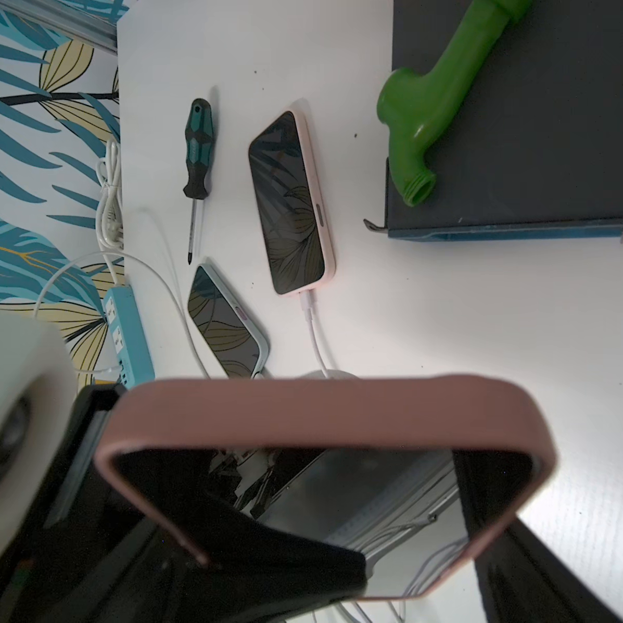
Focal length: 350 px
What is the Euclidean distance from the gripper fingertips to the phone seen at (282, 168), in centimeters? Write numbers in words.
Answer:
twenty-nine centimetres
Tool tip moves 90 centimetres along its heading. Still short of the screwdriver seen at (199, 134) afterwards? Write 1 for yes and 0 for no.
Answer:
0
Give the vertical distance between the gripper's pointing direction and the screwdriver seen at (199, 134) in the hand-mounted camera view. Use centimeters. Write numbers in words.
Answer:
up: seven centimetres
